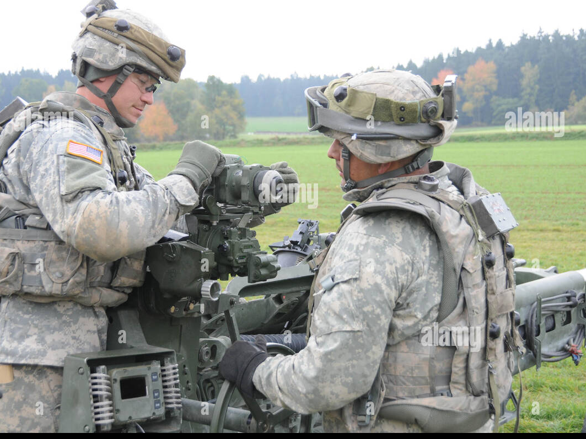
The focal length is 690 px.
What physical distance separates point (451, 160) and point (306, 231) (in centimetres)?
3370

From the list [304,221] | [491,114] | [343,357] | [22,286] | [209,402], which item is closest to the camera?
[343,357]

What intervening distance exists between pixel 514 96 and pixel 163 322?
3028 inches

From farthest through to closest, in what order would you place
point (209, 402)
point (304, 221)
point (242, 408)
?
point (304, 221)
point (242, 408)
point (209, 402)

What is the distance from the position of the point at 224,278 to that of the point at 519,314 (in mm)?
2457

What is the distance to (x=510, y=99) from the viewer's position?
74.2 m

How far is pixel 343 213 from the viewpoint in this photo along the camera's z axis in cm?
365

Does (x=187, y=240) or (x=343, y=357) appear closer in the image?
(x=343, y=357)

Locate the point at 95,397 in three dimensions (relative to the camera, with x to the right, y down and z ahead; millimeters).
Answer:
(-961, 867, 3335)

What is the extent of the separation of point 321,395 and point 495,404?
0.84m

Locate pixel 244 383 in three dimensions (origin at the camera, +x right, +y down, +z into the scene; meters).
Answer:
(-0.23, 0.79, 3.28)

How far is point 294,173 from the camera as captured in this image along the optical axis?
4.03 metres

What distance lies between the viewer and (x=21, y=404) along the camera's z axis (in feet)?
11.4

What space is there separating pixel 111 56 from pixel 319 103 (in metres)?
1.30

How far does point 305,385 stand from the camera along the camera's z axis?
2954 mm

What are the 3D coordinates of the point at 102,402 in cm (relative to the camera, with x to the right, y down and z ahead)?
(-92, 88, 331)

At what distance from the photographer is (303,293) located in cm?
615

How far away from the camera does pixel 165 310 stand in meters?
4.02

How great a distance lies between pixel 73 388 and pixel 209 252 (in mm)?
972

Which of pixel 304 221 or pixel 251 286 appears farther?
pixel 304 221

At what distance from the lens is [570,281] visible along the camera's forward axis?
6.05 meters

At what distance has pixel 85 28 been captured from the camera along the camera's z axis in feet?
13.0

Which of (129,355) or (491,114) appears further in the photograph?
(491,114)
